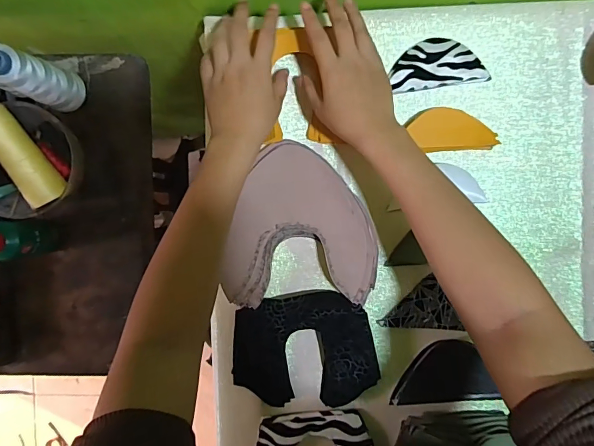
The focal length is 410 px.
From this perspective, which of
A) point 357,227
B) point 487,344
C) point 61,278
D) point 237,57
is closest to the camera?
point 487,344

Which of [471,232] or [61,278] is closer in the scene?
[471,232]

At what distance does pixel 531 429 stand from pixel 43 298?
52.4 centimetres

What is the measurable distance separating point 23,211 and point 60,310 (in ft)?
0.43

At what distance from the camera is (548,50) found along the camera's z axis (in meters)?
0.45

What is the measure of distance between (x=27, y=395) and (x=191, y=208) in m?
1.33

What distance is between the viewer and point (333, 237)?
45.1 centimetres

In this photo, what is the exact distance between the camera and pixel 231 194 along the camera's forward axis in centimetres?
37.7

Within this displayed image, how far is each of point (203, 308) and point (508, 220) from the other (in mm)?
348

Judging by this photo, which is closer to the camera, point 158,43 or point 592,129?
point 592,129

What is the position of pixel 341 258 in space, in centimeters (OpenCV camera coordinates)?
(4.9, 4.0, 45.3)

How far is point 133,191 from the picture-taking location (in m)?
0.49

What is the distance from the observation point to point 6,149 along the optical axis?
0.43 metres

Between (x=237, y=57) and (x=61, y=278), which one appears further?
(x=61, y=278)

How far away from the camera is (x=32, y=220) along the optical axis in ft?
1.53

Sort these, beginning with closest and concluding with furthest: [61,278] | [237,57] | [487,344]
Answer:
[487,344]
[237,57]
[61,278]

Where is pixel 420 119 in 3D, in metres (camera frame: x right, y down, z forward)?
(0.137, -0.113, 0.445)

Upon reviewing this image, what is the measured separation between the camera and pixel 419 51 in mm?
451

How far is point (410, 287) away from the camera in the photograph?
18.54 inches

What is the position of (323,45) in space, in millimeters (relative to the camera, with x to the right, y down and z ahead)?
(26, -174, 398)

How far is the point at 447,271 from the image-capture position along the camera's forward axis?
0.35 meters

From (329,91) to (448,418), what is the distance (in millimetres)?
387

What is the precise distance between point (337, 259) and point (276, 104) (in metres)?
0.18
